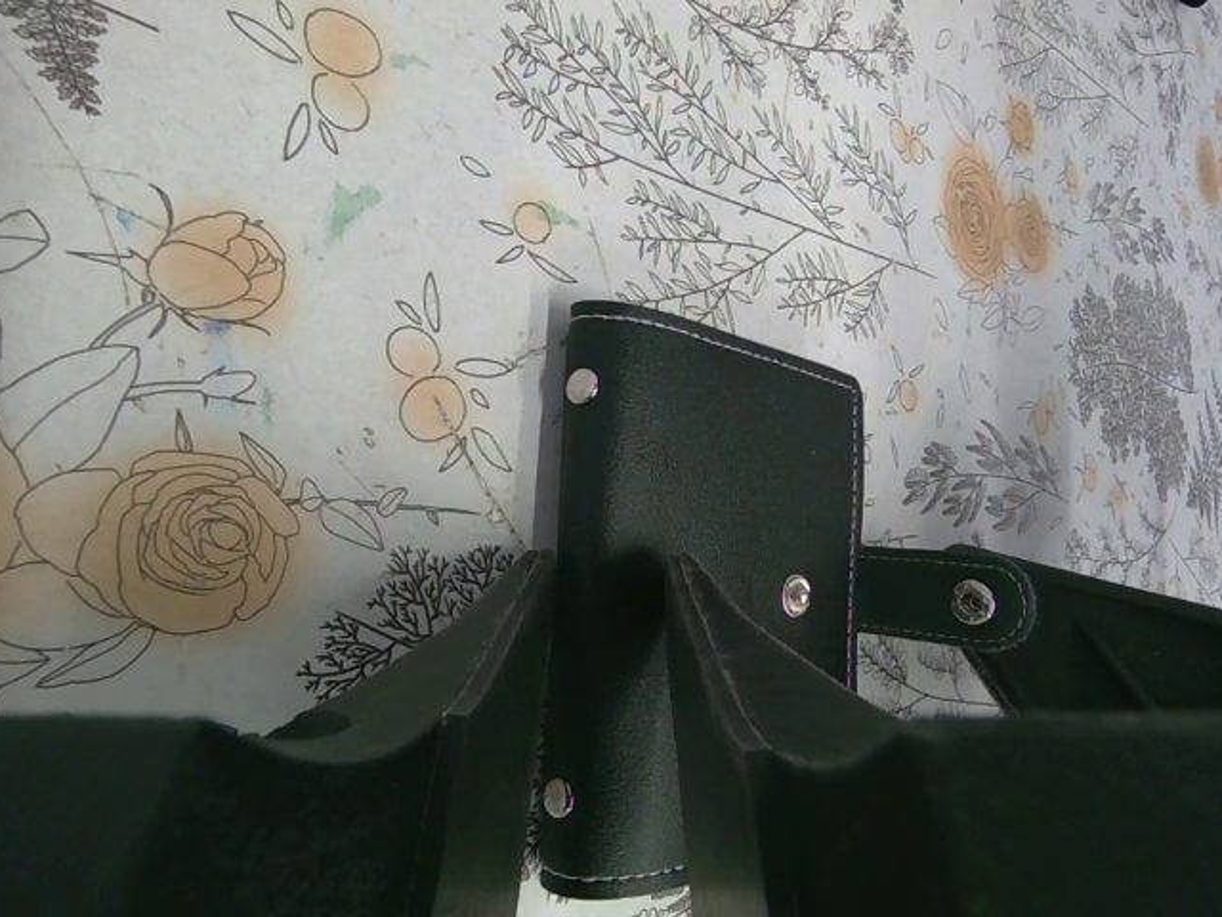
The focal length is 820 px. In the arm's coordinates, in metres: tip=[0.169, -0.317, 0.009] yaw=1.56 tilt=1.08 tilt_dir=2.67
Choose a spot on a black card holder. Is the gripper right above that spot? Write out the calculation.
Black card holder: at (715, 434)
Spot straight below the gripper: (608, 570)
Error right in the picture ≈ 0.026 m
Error up in the picture ≈ 0.026 m
Picture right, in the arm's axes = (cos(yaw), sin(yaw)) = (cos(1.56), sin(1.56)) = (0.011, 1.000)
Picture up, in the arm's axes = (-sin(yaw), cos(yaw)) = (-1.000, 0.011)
Move = error right × picture right + error up × picture up = 0.026 × (0.011, 1.000) + 0.026 × (-1.000, 0.011) = (-0.026, 0.026) m
New position = tip + move = (0.169, -0.317) + (-0.026, 0.026) = (0.143, -0.291) m
Length of the move = √((-0.026)² + 0.026²) = 0.037 m
Lined up (within 0.02 m)? 0.037 ≥ 0.02, so no
